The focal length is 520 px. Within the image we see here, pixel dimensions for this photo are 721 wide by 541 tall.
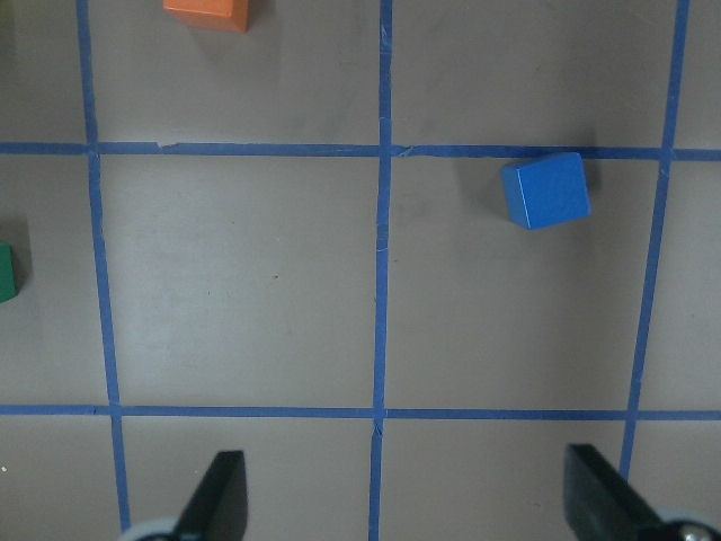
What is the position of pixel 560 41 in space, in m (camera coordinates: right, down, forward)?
(0.160, -0.186, 0.424)

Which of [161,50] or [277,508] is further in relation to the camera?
[277,508]

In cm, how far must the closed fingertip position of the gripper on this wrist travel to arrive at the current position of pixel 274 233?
32.2

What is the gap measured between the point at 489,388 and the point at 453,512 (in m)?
0.134

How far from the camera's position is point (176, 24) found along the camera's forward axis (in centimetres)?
42.1

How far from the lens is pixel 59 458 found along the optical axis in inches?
19.73

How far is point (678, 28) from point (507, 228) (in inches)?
8.22

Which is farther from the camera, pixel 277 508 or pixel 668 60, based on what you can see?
pixel 277 508

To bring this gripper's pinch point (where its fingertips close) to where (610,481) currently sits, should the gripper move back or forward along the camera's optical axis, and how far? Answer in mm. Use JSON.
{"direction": "back", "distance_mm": 39}

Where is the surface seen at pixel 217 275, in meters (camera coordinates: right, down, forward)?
(-0.128, 0.004, 0.464)

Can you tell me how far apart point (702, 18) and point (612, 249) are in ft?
0.650

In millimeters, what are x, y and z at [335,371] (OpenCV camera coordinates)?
(-26, 93, 483)

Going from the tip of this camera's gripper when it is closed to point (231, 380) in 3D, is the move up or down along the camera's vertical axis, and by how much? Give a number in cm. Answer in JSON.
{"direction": "down", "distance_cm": 4.4}

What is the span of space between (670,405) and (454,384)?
0.672ft

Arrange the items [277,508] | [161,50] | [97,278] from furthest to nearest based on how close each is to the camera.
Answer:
[277,508] > [97,278] > [161,50]

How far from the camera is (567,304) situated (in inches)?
18.49

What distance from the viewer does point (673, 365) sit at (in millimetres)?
482

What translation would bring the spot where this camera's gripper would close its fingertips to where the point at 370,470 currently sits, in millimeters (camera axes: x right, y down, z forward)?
(-5, 135, 344)

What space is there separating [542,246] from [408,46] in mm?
203

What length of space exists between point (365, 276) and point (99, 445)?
302mm

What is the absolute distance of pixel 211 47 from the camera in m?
0.425

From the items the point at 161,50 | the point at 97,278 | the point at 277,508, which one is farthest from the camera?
the point at 277,508

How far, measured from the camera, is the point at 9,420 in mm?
493

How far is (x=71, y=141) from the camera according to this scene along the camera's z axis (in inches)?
17.32

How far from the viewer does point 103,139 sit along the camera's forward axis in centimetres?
44.0

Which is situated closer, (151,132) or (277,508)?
(151,132)

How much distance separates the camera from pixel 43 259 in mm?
461
